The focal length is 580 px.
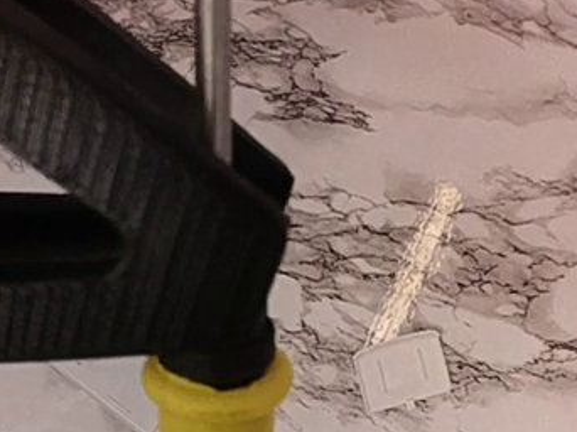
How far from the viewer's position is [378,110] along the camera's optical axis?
0.353 meters

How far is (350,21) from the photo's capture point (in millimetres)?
374

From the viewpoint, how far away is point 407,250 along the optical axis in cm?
32.6

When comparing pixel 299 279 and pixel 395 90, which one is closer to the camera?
pixel 299 279

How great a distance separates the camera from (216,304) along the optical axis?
0.191ft

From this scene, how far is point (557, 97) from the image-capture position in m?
0.342

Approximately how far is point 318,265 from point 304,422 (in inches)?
3.46

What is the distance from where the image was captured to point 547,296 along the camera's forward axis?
31.0 centimetres

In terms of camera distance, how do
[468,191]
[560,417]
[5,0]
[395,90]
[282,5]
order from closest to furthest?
[5,0] < [560,417] < [468,191] < [395,90] < [282,5]

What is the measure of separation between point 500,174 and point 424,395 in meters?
0.135

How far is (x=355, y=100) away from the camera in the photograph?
0.356 meters

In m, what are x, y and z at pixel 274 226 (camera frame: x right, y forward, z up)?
(-0.001, 0.058, -0.001)

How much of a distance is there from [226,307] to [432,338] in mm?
270

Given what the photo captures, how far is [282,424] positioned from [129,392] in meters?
0.092

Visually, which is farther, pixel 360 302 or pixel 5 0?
pixel 360 302

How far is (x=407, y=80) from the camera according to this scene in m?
0.357

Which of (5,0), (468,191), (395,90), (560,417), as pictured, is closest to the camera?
(5,0)

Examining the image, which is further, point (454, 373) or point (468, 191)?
point (468, 191)

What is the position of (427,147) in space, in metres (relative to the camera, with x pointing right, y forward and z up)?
(0.084, 0.342, 0.041)

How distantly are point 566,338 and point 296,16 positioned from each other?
263mm

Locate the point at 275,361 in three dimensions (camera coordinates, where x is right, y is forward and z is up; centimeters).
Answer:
(-0.1, 6.9, -1.8)

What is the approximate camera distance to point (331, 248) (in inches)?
13.05

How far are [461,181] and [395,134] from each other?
4.8 centimetres
